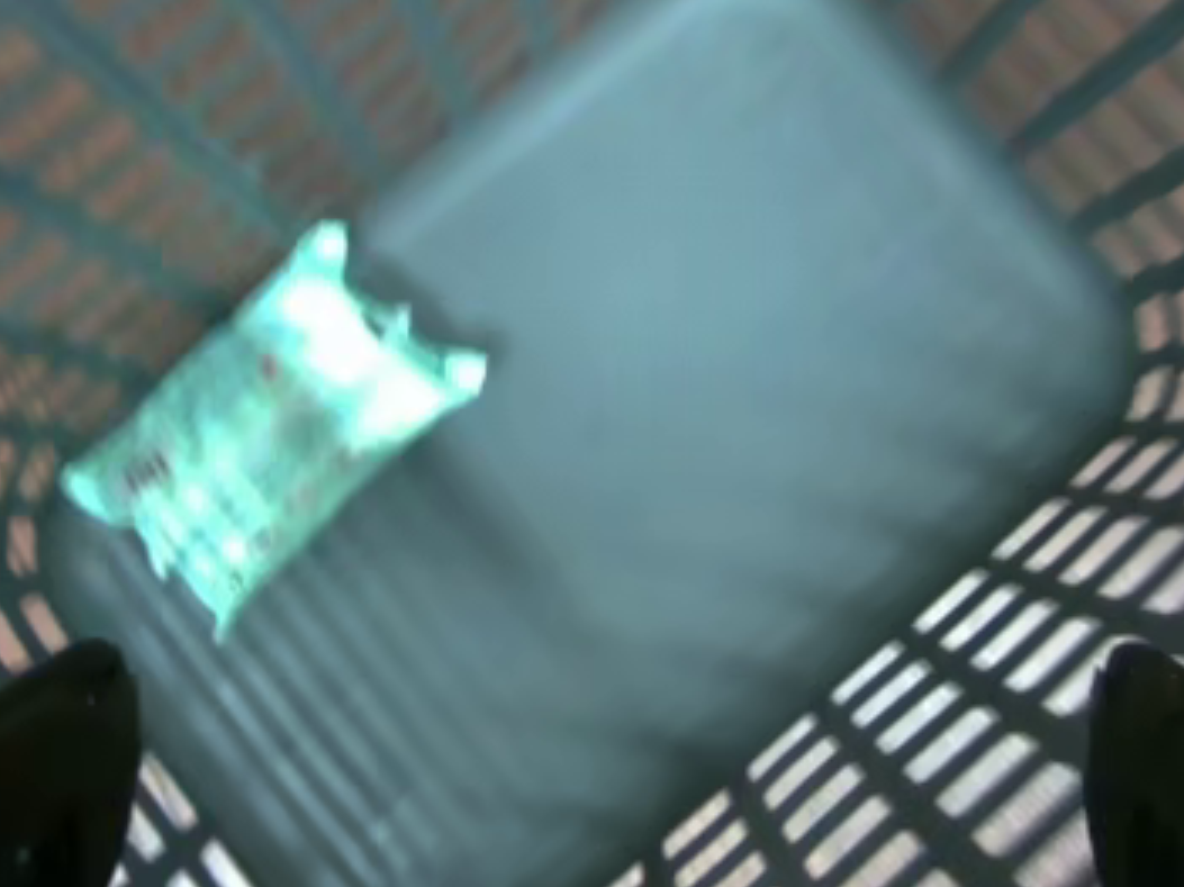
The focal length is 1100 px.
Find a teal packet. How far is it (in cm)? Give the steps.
Pixel: (312, 386)
Opposite edges: (149, 550), (398, 308)
Apparent size = √((398 - 149)² + (550 - 308)²) = 347 px
True size ≈ 11.3 cm
Depth = focal length · true size / apparent size = 1100 · 11.3 / 347 = 35.8 cm
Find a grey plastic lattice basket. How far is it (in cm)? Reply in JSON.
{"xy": [979, 92], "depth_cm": 38.3}
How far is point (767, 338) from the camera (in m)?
0.396
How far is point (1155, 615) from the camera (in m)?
0.272
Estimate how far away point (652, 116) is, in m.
0.407
